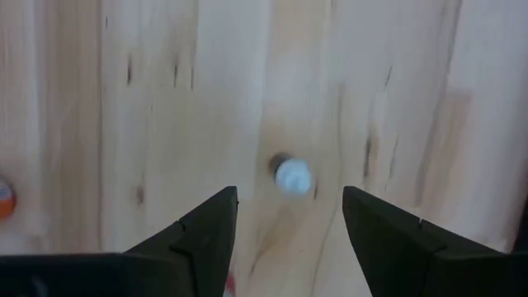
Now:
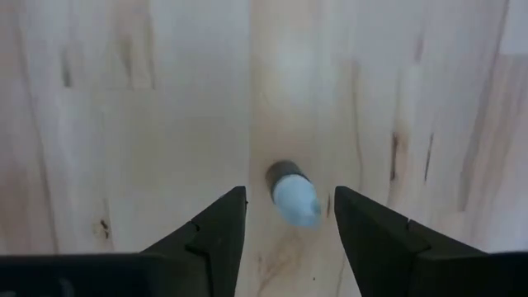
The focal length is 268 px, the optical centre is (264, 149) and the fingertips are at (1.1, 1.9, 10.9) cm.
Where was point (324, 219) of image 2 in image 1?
[312, 201]
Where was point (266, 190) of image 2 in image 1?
[268, 175]
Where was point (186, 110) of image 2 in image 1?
[213, 108]
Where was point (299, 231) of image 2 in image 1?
[292, 209]
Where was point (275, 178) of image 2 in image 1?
[276, 165]
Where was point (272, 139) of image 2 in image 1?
[276, 136]
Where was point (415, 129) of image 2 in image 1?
[383, 139]
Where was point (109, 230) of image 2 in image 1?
[144, 197]
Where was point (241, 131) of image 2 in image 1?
[252, 128]
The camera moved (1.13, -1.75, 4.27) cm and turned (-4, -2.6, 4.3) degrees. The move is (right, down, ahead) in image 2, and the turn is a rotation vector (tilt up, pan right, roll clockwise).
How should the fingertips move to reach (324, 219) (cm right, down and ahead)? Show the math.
Same point in image 1: (312, 201)
Lens distortion: small
Without the rotation = (312, 201) rotated by (4, 2.6, -4.3) degrees = (327, 178)
Parallax in y = 178 − 219 = -41 px
Pixels from centre = 178 − 149 = 29 px
Depth = (focal length × move down − pixels from centre × move ahead) / parallax = (268 × (-1.75) − 29 × 4.27) / (-41) = (-469 − 123.83) / (-41) = -592.83 / (-41) = 14.5 cm
Right of the camera = (x − centre x) × depth / focal length = (324 − 264) × 14.5 / 268 = 3.2 cm
Down from the camera = (y − centre y) × depth / focal length = (219 − 149) × 14.5 / 268 = 3.8 cm
Offset = (right, down, depth) − fingertips = (3.2, 3.8, 14.5) − (1.1, 1.9, 10.9) = (2.1, 1.9, 3.6) cm
Between the fingers? no
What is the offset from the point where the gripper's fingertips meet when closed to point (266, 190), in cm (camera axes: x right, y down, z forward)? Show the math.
Same point in image 1: (268, 175)
Lens distortion: small
Without the rotation = (268, 175) rotated by (4, 2.6, -4.3) degrees = (281, 155)
Parallax in y = 155 − 190 = -35 px
Pixels from centre = 155 − 149 = 6 px
Depth = (focal length × move down − pixels from centre × move ahead) / parallax = (268 × (-1.75) − 6 × 4.27) / (-35) = (-469 − 25.62) / (-35) = -494.62 / (-35) = 14.1 cm
Right of the camera = (x − centre x) × depth / focal length = (266 − 264) × 14.1 / 268 = 0.1 cm
Down from the camera = (y − centre y) × depth / focal length = (190 − 149) × 14.1 / 268 = 2.2 cm
Offset = (right, down, depth) − fingertips = (0.1, 2.2, 14.1) − (1.1, 1.9, 10.9) = (-1.0, 0.3, 3.2) cm
Between the fingers? no
